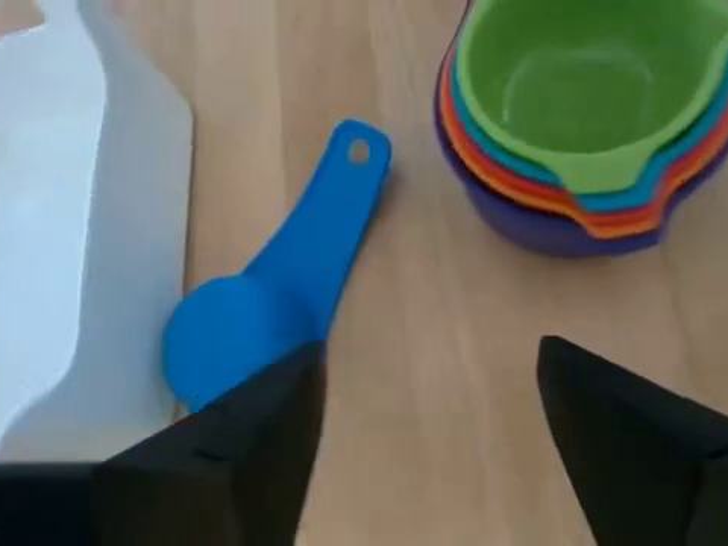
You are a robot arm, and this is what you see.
the green measuring cup distance from fingertips:
0.11 metres.
